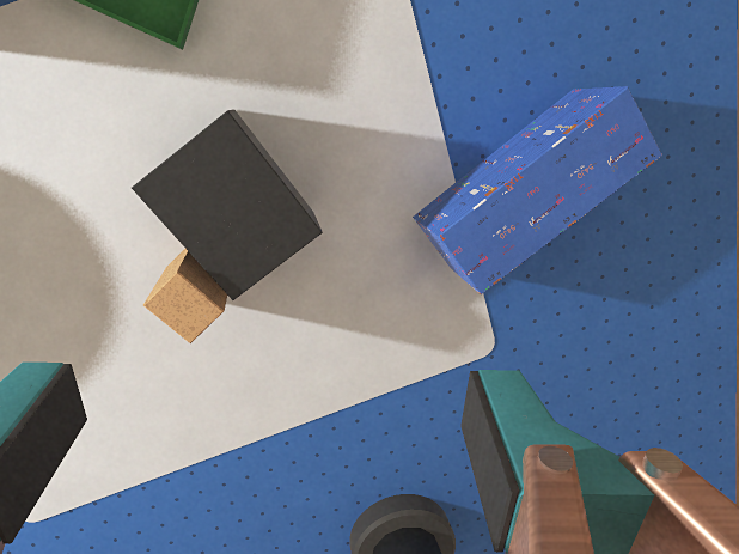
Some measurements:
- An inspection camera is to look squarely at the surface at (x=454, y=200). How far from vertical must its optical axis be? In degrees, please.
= 90
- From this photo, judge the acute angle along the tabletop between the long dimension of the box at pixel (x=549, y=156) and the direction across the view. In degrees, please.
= 37
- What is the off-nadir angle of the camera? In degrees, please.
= 21
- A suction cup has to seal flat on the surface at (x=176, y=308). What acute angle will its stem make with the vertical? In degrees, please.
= 0
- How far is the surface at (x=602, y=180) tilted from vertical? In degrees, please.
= 90
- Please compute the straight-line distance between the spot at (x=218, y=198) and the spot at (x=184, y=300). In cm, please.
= 6
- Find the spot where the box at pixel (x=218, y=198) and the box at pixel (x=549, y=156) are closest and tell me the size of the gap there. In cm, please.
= 7
